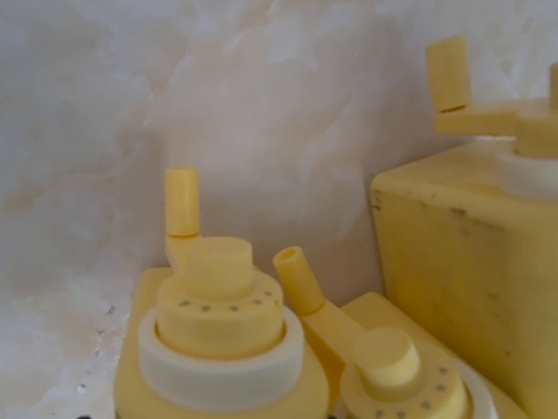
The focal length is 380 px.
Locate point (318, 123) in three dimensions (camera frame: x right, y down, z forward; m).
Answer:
(0.013, -0.028, 0.143)

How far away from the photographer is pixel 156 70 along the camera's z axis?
0.124 meters

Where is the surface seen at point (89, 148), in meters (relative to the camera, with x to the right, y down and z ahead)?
(-0.066, -0.020, 0.122)

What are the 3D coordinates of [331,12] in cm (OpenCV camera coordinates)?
(1.6, -6.2, 13.7)

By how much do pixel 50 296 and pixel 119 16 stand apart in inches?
3.75

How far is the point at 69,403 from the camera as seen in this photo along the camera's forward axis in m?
0.136

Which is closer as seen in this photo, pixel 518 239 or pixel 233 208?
pixel 518 239

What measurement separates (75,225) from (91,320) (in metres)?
0.035

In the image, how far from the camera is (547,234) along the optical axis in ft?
0.277

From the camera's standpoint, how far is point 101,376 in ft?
0.453

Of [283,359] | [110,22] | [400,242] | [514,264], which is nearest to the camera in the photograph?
[283,359]

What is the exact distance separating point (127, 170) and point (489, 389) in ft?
0.391

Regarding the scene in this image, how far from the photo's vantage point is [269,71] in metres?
0.134

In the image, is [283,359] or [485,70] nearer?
[283,359]

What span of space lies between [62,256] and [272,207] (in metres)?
0.079

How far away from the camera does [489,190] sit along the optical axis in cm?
10.2

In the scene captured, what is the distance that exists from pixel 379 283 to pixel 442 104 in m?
0.067

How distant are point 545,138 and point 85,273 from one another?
135 mm

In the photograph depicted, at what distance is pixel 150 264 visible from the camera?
0.135 meters

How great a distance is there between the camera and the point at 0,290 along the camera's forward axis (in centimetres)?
12.2

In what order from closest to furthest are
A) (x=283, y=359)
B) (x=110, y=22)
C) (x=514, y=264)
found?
1. (x=283, y=359)
2. (x=514, y=264)
3. (x=110, y=22)

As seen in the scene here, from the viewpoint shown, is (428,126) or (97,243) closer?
(97,243)

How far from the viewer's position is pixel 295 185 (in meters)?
0.145
